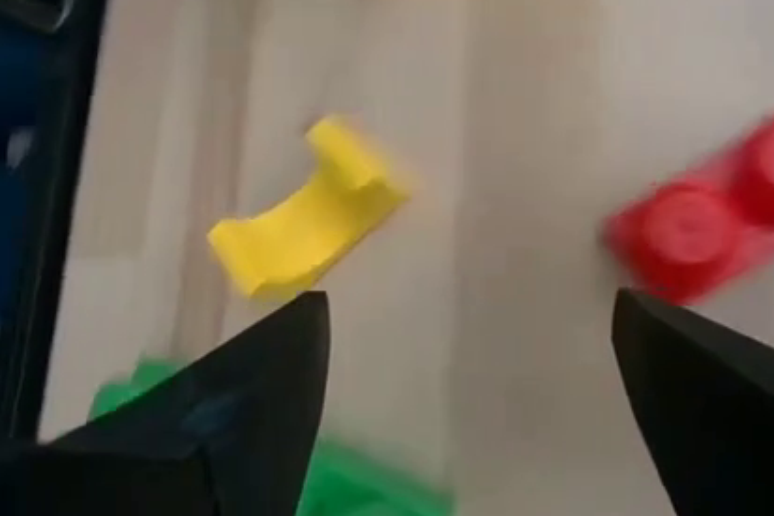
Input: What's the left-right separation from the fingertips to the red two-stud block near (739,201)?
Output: Right: 3 in.
